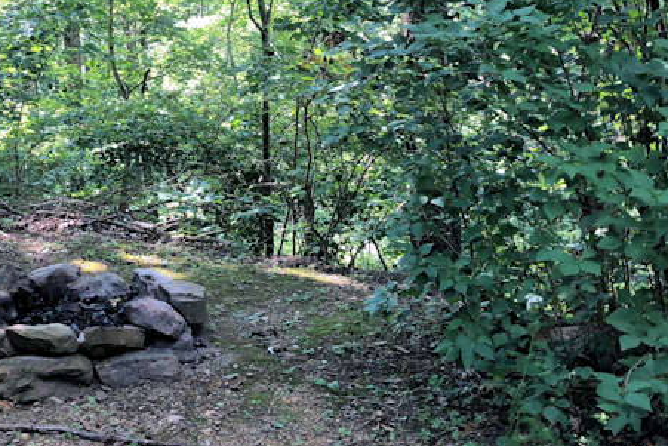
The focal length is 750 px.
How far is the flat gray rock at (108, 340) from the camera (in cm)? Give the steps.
Endpoints: (79, 345), (145, 335)
Real span ≈ 39.3 cm
Span in pixels = √((145 - 79)² + (345 - 335)²) = 67 px
Depth = focal length × real span / span in pixels = 750 × 39.3 / 67 = 439.9 cm
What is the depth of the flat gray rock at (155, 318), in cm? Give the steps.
Endpoints: (126, 302), (184, 333)
Real span ≈ 41.3 cm
Span in pixels = √((184 - 126)² + (333 - 302)²) = 66 px
Depth = focal length × real span / span in pixels = 750 × 41.3 / 66 = 469.3 cm
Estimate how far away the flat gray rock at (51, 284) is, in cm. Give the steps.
Endpoints: (26, 275), (80, 275)
Real span ≈ 36.1 cm
Span in pixels = 80 - 26 = 54 px
Depth = focal length × real span / span in pixels = 750 × 36.1 / 54 = 501.4 cm
